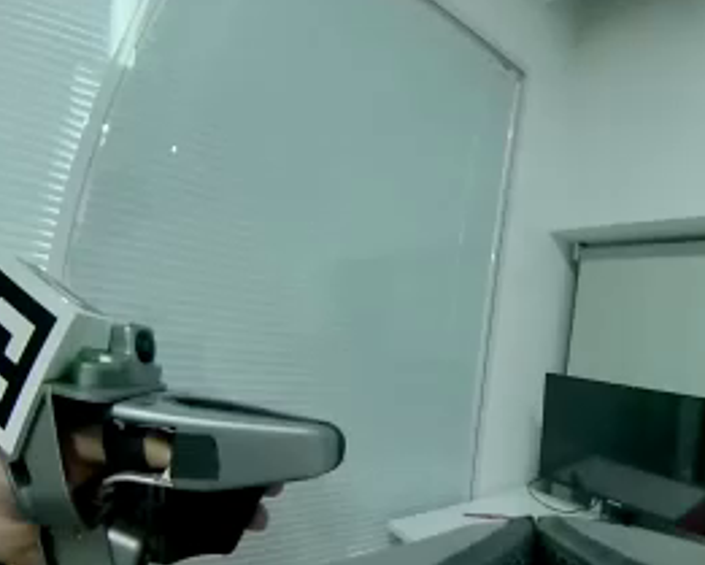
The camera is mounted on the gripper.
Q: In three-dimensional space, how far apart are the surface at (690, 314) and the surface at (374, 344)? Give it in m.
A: Looks like 1.10 metres.
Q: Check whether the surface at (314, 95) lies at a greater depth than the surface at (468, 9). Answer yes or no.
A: No.
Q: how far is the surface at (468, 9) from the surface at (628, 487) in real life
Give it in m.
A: Best guess: 1.89 metres.
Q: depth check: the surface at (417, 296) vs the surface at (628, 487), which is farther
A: The surface at (417, 296) is deeper.
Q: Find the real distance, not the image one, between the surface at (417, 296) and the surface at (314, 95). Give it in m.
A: They're about 0.69 metres apart.
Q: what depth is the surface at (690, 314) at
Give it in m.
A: The camera is 1.07 metres from the surface at (690, 314).
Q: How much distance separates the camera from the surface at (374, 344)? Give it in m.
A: It's 1.24 metres away.
